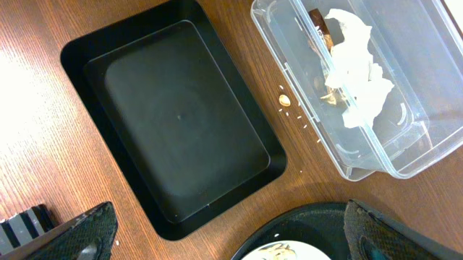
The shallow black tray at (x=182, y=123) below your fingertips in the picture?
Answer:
no
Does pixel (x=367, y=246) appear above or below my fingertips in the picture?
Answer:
below
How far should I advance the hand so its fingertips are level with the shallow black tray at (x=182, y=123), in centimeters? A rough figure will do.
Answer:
23
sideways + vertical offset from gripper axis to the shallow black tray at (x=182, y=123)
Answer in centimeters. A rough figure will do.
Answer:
left: 7 / down: 6
